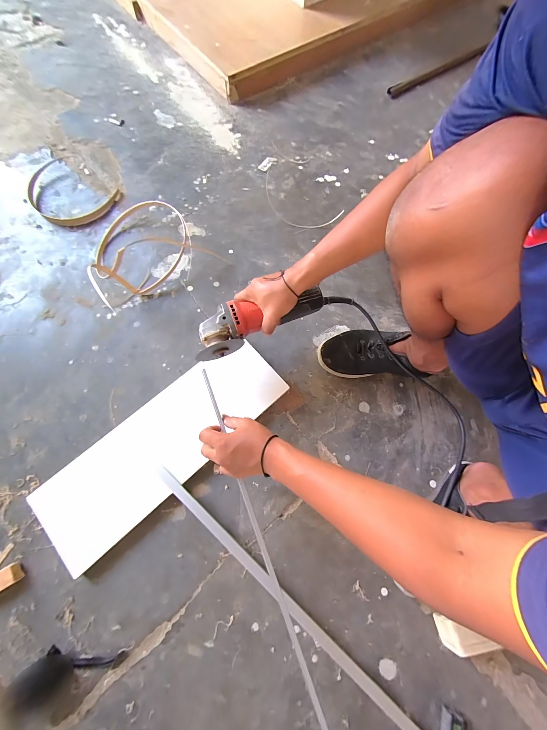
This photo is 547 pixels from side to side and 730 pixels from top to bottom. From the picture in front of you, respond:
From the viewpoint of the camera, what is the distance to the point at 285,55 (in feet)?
2.645

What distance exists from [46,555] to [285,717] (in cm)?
48.4

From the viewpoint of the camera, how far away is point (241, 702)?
415 mm

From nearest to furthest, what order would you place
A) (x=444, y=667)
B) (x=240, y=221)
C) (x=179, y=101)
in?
(x=444, y=667)
(x=240, y=221)
(x=179, y=101)

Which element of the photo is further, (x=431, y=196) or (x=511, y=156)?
(x=431, y=196)

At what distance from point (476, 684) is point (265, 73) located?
5.064ft

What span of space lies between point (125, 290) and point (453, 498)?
0.805 metres

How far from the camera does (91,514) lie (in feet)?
1.547

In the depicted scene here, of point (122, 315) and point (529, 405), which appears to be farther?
point (122, 315)

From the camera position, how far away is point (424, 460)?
1.745 ft

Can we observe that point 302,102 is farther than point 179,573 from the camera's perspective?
Yes

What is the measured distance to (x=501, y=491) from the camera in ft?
1.348

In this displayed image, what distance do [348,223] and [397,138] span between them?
0.738 meters

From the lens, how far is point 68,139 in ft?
2.473

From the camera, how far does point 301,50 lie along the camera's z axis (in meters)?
0.821

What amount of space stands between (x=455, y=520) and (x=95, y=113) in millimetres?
1287

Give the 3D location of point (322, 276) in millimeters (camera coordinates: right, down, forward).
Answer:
(80, -144, 417)

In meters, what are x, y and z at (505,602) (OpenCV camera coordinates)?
(0.158, 0.162, 0.174)

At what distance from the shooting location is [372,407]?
556 mm

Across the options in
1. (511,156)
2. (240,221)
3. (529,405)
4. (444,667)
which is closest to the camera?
(511,156)

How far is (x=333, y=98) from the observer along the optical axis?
32.85 inches

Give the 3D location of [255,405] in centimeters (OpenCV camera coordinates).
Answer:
(-3.9, 8.4, 53.5)

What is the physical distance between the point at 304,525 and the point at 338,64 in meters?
1.383
